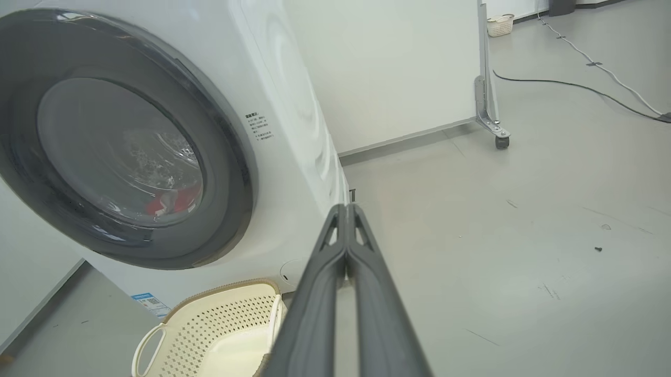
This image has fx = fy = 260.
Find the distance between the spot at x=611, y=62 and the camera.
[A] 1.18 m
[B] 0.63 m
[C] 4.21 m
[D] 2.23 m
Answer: A
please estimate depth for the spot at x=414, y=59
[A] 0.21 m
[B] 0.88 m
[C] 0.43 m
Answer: B
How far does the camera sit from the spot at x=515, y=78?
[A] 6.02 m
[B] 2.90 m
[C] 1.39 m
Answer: C
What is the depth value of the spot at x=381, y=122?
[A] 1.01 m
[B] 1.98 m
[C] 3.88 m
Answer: A
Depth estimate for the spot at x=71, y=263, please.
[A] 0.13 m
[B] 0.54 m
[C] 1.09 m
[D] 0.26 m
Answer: C
